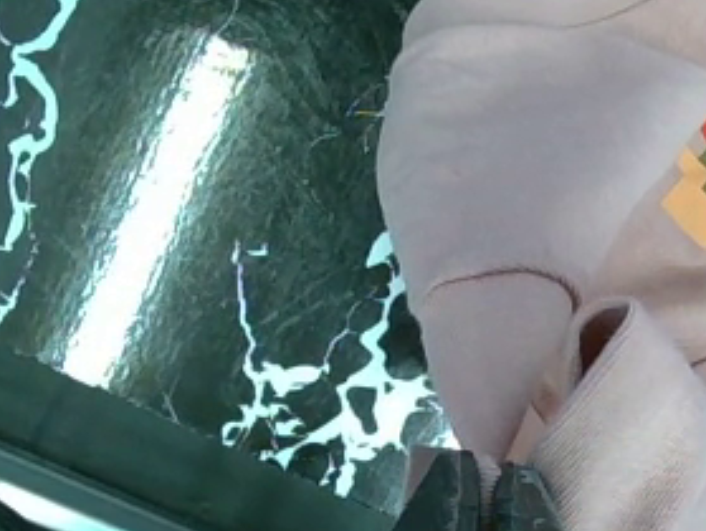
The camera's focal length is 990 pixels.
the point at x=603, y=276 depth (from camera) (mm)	298
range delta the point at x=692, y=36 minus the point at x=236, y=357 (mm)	-53
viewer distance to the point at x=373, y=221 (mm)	325
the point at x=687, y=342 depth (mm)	293
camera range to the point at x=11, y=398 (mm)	336
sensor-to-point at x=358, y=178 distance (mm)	323
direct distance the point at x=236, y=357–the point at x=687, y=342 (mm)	146
